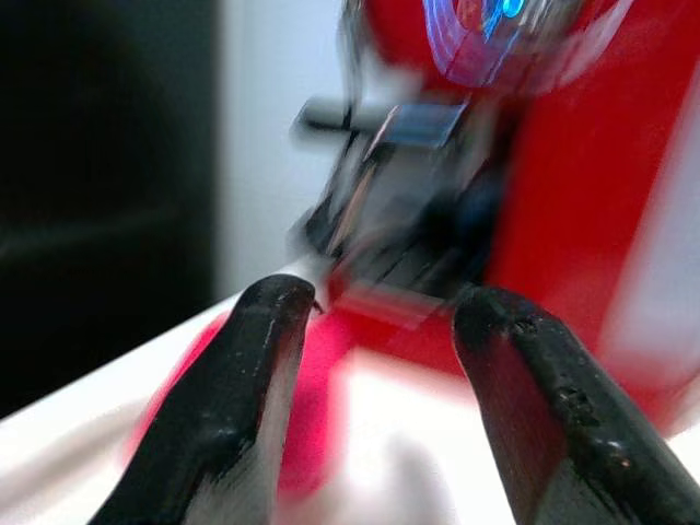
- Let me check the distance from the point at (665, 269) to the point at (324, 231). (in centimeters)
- 22.6 cm.
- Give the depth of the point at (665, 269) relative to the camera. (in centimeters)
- 22.3 cm.
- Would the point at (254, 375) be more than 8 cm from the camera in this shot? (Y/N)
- N.
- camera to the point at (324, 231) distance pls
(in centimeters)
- 35.5 cm.
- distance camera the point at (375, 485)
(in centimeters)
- 21.3 cm.
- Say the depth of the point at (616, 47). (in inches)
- 8.0 in.
